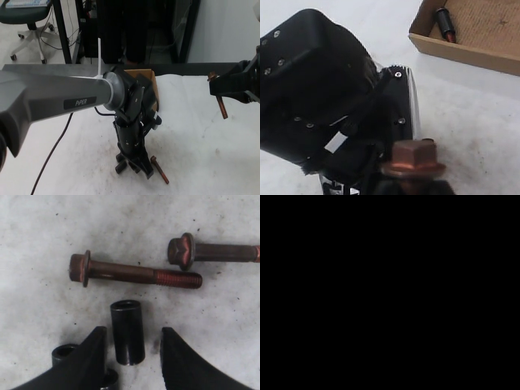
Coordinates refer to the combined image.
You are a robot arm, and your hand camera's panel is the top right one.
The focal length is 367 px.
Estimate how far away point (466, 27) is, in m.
0.481
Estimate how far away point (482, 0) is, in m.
0.492
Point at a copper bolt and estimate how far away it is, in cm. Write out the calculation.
Pixel: (411, 159)
Opposite edges: (412, 140), (412, 178)
Size in pixels = 178 - 140 = 38 px
Physical size ≈ 1.2 cm
Distance from the camera = focal length · physical size / size in pixels = 367 · 1.2 / 38 = 11.6 cm
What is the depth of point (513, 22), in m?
0.460
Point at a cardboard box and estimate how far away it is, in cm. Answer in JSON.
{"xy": [473, 54], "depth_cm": 42.4}
